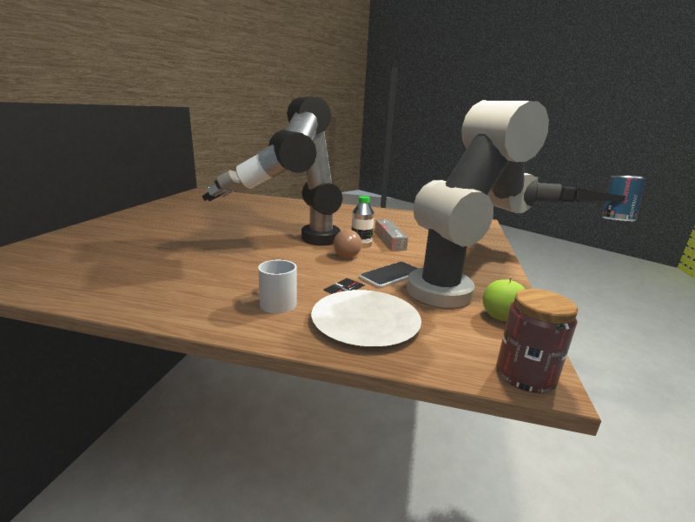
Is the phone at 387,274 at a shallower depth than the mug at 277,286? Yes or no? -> no
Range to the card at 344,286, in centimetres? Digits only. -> 82.9
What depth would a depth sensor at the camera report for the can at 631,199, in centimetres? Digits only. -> 93.6
